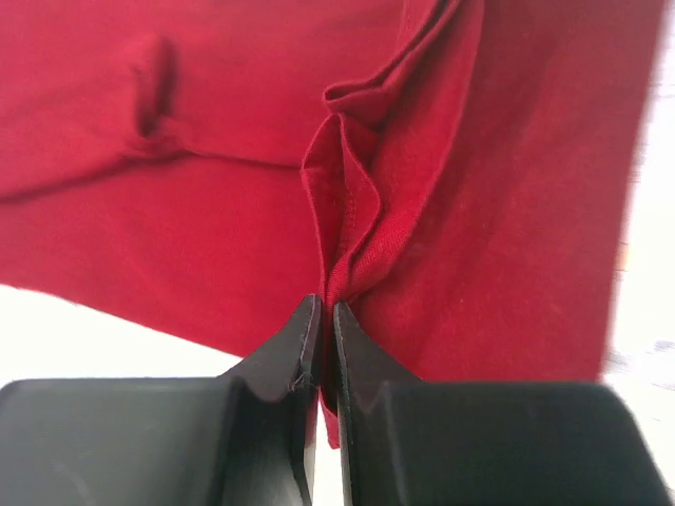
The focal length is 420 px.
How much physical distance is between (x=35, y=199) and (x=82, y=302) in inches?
3.27

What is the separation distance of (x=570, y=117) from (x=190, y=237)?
0.675 ft

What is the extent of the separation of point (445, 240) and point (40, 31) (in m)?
0.326

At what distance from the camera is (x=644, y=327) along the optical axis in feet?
0.587

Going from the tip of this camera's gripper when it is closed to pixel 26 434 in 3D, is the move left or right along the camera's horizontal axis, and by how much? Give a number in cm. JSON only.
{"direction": "left", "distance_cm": 2.2}

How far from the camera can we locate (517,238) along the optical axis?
0.182 metres

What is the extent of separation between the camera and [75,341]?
0.273m

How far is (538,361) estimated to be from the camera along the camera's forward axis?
0.175m

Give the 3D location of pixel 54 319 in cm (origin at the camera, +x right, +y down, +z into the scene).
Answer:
(-18.9, 4.3, 28.1)

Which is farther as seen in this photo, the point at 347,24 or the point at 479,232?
the point at 347,24

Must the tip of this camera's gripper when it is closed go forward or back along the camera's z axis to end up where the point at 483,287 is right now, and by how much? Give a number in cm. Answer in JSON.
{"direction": "forward", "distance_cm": 3.1}

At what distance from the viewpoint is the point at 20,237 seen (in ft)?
0.927

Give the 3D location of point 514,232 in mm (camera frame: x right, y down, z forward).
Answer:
(82, -11, 182)

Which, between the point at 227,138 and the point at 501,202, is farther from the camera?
the point at 227,138

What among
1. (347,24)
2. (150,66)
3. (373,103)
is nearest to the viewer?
(373,103)

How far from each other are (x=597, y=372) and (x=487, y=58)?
144 mm

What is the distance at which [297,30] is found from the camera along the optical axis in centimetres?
24.2

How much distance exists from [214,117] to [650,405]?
263 millimetres

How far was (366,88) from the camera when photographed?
165 millimetres

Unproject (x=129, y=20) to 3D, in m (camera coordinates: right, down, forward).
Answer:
(-0.136, -0.160, 0.277)

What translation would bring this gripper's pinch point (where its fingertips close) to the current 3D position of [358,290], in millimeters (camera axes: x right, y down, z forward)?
(12, -5, 6)

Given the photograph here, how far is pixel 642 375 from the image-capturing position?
0.177m

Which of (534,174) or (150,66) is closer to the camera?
(534,174)

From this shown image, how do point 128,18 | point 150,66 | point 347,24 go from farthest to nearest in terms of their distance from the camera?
point 128,18 → point 150,66 → point 347,24

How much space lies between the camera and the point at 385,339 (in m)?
0.170

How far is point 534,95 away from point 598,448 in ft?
0.630

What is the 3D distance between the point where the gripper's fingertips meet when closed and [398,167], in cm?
6.4
